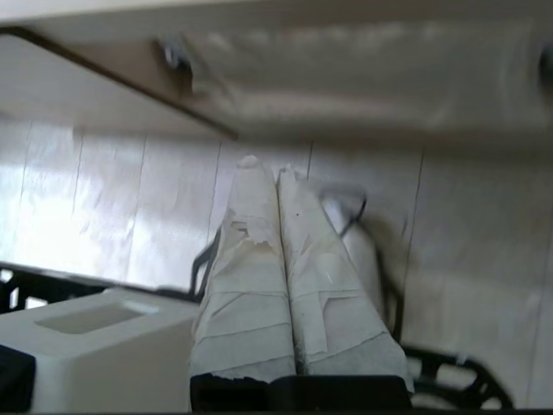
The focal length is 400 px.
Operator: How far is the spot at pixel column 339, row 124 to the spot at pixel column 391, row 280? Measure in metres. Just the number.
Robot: 0.54
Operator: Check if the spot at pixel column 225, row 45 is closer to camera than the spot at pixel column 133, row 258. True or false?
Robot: true
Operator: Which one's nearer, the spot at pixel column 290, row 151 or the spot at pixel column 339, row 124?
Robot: spot at pixel column 339, row 124
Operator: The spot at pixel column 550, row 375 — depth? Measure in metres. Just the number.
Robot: 1.12
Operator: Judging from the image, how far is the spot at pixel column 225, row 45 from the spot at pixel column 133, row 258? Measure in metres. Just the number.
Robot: 1.07
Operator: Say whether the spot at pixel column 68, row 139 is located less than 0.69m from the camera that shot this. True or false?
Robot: false
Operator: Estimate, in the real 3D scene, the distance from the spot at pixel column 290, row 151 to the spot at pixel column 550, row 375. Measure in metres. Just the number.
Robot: 0.94
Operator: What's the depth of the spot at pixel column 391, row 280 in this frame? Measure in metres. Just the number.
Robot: 1.24
